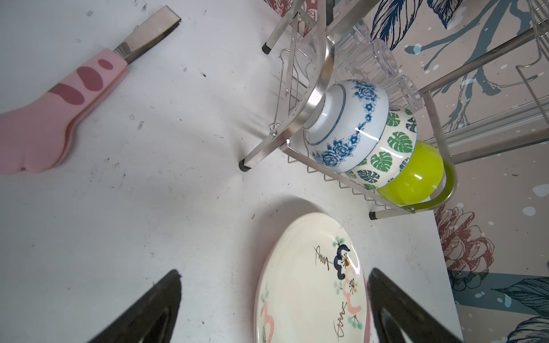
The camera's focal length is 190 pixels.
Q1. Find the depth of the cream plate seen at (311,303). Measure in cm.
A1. 25.7

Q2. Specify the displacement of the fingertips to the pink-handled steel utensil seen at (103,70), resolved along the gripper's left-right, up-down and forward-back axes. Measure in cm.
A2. left by 15.5, then up by 8.3, then forward by 13.7

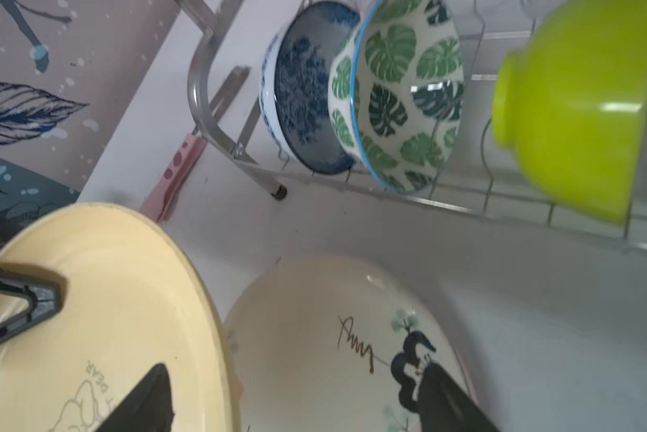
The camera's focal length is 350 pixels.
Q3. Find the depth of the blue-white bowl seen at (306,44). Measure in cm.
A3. 27.2

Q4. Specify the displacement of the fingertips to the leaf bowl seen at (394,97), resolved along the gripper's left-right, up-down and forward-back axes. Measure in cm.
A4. right by 7.9, then up by 1.7, then forward by 21.0

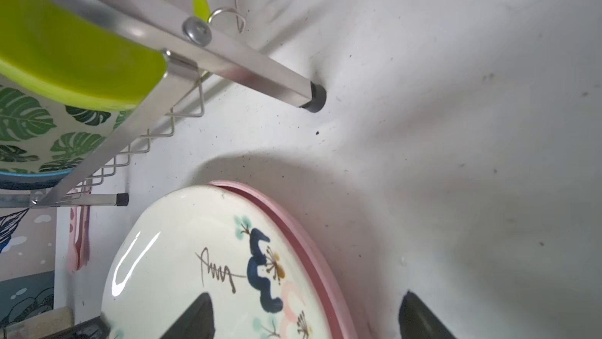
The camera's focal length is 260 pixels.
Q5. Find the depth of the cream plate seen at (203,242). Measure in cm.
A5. 18.0

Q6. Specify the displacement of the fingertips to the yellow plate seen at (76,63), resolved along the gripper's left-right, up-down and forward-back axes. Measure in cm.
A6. left by 10.0, then up by 7.1, then forward by 5.7

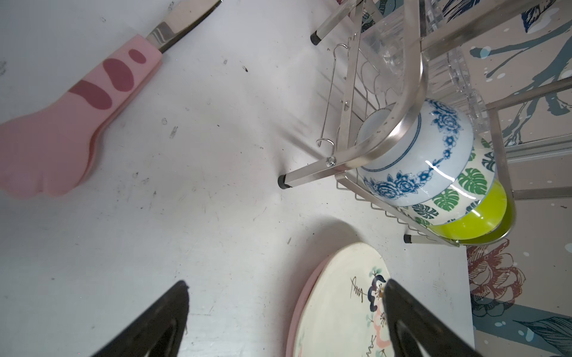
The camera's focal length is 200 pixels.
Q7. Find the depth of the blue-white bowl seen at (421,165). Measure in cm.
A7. 17.8

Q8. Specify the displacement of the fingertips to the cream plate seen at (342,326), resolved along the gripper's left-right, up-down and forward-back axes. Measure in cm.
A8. right by 7.2, then down by 17.9, then forward by 7.9

